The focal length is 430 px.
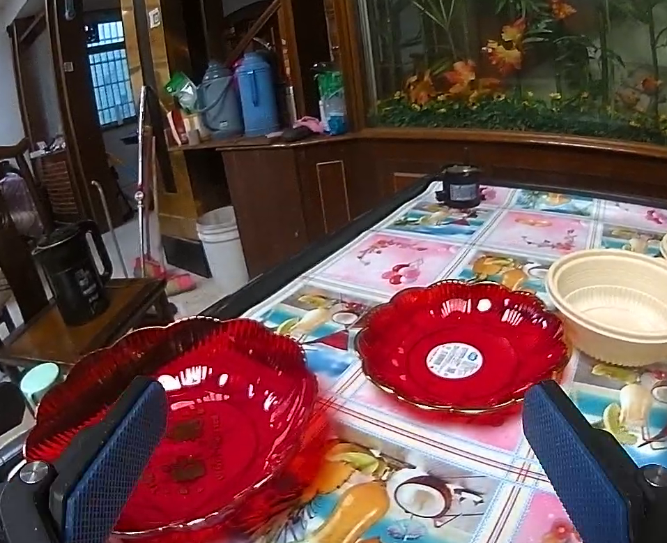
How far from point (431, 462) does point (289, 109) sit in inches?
64.48

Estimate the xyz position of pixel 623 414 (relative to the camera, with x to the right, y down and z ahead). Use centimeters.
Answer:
(19.6, 9.8, 23.2)

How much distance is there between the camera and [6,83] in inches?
134.53

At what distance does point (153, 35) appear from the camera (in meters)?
1.806

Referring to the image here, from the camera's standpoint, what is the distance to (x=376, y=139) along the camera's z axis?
4.893ft

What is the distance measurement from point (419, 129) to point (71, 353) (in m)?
1.246

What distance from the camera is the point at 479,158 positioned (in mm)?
1310

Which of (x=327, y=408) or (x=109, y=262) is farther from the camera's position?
(x=109, y=262)

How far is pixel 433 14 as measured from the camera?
4.066 ft

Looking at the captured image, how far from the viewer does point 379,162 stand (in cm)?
152.5

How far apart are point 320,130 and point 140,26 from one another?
126.7 centimetres

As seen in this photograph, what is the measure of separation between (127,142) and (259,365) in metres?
4.113

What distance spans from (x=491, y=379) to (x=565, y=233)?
30.7 cm

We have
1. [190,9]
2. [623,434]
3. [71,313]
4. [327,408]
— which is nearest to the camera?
[623,434]

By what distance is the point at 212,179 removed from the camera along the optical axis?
2.142 m

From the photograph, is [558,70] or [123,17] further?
[123,17]

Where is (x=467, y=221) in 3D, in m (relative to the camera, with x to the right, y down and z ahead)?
(0.185, -0.069, 0.574)

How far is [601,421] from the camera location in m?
0.234

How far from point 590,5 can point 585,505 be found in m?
1.404

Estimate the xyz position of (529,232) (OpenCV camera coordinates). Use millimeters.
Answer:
(254, -51, 518)

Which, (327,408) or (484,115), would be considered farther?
(484,115)

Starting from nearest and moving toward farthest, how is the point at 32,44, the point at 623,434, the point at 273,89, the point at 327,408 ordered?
the point at 623,434, the point at 327,408, the point at 273,89, the point at 32,44

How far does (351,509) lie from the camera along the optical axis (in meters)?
0.215
